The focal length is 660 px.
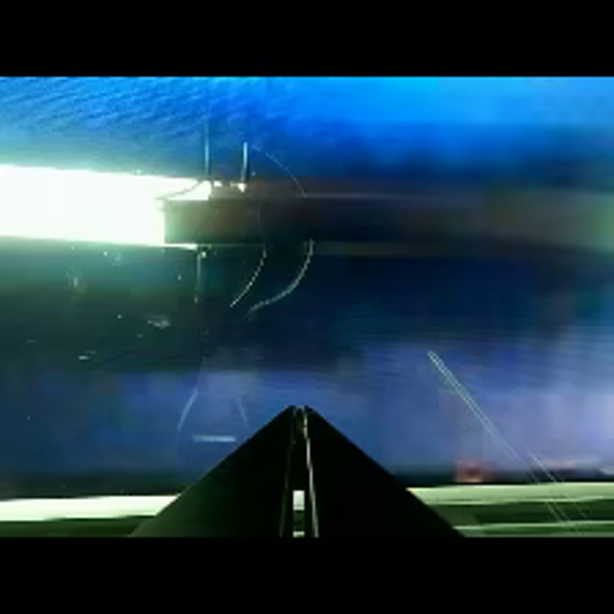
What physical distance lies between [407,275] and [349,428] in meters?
0.092

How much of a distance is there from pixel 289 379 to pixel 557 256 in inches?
6.10

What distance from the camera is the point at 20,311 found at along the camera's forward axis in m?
0.328

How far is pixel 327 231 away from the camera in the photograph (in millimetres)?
328

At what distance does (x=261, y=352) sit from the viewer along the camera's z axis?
347mm

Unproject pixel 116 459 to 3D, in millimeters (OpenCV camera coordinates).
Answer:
(-93, 78, 360)

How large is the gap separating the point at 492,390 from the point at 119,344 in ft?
0.670

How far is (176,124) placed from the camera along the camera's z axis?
30.5cm

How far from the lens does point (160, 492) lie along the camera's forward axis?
1.215 ft

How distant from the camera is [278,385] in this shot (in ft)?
1.162

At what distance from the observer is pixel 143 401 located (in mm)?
351

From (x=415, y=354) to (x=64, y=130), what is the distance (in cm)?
20.8

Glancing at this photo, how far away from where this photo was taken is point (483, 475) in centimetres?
38.5

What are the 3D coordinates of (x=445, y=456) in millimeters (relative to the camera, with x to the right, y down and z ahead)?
(91, 80, 379)

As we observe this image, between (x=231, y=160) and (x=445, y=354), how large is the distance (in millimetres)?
153

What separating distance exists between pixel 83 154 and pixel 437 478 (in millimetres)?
260

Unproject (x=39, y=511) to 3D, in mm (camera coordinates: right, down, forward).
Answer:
(-137, 107, 365)

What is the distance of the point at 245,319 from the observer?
1.115 feet
